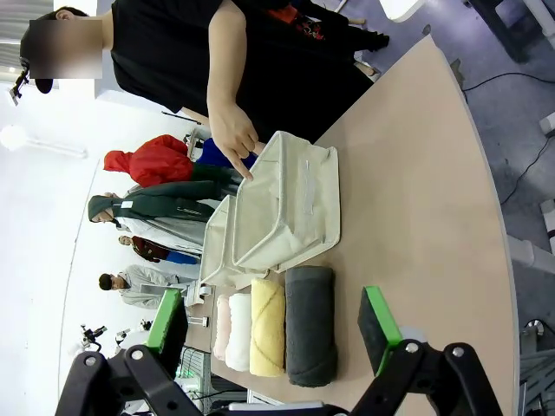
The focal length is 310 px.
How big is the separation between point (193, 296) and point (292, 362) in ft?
6.418

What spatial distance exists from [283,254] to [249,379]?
17.62 inches

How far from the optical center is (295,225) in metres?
0.534

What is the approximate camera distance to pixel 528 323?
740mm

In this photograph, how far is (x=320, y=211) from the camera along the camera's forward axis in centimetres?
57.7

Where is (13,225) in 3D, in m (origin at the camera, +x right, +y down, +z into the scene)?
(-4.136, 0.168, 3.647)

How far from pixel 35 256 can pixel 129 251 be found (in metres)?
1.551

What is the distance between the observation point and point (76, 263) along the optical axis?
4.004 metres

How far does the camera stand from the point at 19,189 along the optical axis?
387.1 centimetres

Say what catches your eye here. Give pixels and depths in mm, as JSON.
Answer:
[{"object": "grey towel", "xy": [310, 336], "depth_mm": 479}]

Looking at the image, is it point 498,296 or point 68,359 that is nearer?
point 498,296

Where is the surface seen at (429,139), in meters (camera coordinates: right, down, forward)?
(0.219, -0.110, 0.411)

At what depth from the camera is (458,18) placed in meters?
1.171

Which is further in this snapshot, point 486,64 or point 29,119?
point 29,119

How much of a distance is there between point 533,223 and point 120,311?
472.7 centimetres

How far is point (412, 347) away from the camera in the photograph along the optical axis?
0.300 feet

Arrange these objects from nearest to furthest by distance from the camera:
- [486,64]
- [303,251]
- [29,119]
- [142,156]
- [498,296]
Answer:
1. [498,296]
2. [303,251]
3. [486,64]
4. [142,156]
5. [29,119]

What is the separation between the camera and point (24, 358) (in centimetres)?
306.8
